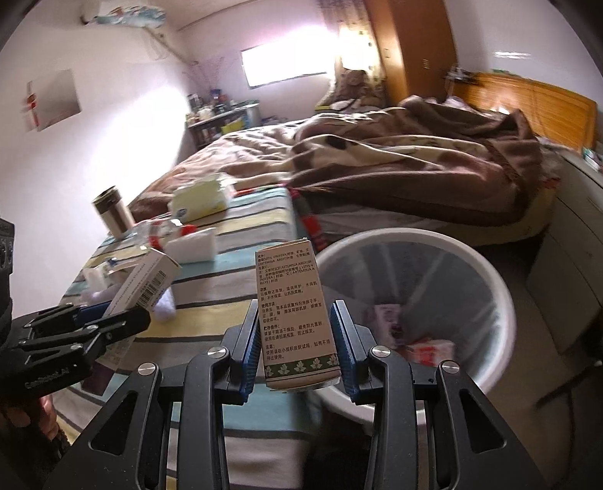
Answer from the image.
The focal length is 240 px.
Operator: Checking: how far is the cream box at column 146, row 286 from my camera right now? (in inches)
Robot: I'd say 5.7 inches.
Operator: the depth at the small box at column 295, row 321? (in inches)
Robot: That's 3.7 inches.
Operator: Compute the depth of the point at column 360, row 204 in camera coordinates. (in inches)
Robot: Somewhere near 21.2 inches.
Operator: How distant is the small box at column 295, row 321 from the cream box at column 146, row 286? (in inches)
Robot: I'd say 4.7 inches.
Operator: Which of these is closer to the viewer: the point at column 106, row 201 or the bedspread at column 239, row 271?
Robot: Going with the bedspread at column 239, row 271.
Operator: From where this photo was taken, how far away is the waste bin at column 489, row 271? (in inches)
Robot: That's 8.0 inches.
